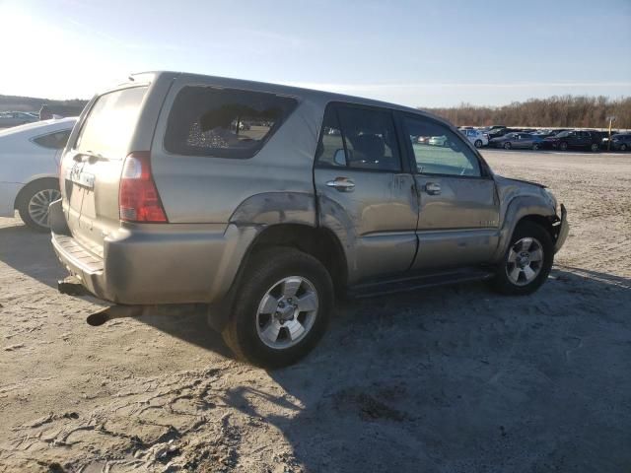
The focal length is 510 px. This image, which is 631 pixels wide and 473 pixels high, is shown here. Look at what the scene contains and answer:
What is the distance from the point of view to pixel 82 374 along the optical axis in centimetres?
349

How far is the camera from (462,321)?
15.5 feet

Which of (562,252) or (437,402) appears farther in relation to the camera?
(562,252)

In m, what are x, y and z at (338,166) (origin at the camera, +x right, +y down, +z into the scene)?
(0.18, -0.53, 3.89)

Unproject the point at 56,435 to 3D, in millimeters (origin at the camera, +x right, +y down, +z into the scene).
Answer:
(-1422, 1091, 2816)

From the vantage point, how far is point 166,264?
122 inches

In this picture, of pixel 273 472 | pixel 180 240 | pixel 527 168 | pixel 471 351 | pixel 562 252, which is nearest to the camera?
pixel 273 472

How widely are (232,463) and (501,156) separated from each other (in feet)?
109

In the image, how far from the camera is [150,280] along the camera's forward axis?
3.11 meters

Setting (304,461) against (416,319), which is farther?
(416,319)

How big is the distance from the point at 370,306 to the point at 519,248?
177 cm

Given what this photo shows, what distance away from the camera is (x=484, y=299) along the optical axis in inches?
211

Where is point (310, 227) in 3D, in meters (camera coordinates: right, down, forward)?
(-0.04, -0.07, 3.71)

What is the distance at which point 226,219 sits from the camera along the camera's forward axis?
3.28 m

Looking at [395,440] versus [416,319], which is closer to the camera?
[395,440]

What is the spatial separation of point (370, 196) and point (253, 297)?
1.25 m

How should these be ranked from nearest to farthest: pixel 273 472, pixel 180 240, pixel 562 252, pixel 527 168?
pixel 273 472, pixel 180 240, pixel 562 252, pixel 527 168

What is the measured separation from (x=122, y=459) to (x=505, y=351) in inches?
115

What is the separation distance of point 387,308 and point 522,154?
111 ft

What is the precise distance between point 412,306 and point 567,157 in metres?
31.2

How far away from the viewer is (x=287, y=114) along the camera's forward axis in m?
3.67

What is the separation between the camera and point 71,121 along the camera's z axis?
7637 mm

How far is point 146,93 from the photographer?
10.6 feet
